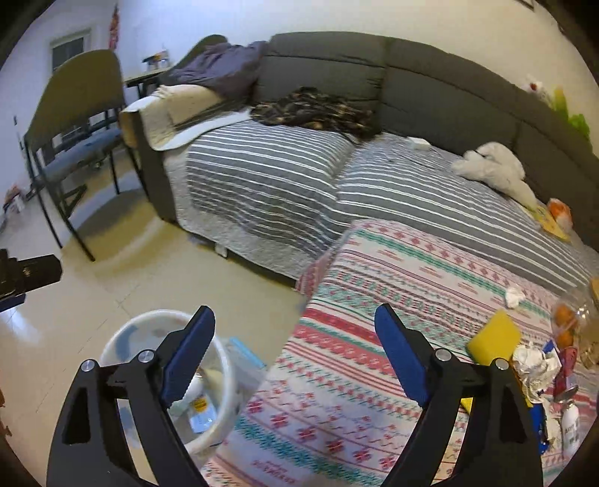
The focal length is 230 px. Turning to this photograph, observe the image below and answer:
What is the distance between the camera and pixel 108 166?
1463 millimetres

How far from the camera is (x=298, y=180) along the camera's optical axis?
1.460 feet

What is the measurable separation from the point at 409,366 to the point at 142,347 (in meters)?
0.338

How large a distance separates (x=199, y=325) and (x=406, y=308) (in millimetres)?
251

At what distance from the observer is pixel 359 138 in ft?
2.076

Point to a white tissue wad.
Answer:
[514,296]

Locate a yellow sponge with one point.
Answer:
(494,337)

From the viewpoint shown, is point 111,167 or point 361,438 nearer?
point 361,438

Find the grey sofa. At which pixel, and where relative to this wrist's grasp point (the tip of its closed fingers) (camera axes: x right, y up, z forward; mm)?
[412, 75], offset (437, 680, 469)

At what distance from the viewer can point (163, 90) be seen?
1.762ft

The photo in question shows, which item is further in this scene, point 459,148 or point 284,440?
point 459,148

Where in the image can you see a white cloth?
[494, 169]

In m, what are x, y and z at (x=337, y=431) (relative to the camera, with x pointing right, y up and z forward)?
(0.039, -0.167, 0.158)

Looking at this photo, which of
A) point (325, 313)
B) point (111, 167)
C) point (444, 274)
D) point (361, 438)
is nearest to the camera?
point (361, 438)

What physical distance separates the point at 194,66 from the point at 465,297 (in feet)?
3.698

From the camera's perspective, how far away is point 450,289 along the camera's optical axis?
0.913 feet

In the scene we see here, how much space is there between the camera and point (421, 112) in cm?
63.1

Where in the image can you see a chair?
(75, 124)

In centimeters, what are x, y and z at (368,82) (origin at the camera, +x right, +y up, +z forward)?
(27.4, 61.9, 67.2)

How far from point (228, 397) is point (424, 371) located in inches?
7.58

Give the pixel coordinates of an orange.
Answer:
(563, 322)

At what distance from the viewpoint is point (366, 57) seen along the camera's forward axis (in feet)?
2.104

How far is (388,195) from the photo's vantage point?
394 millimetres
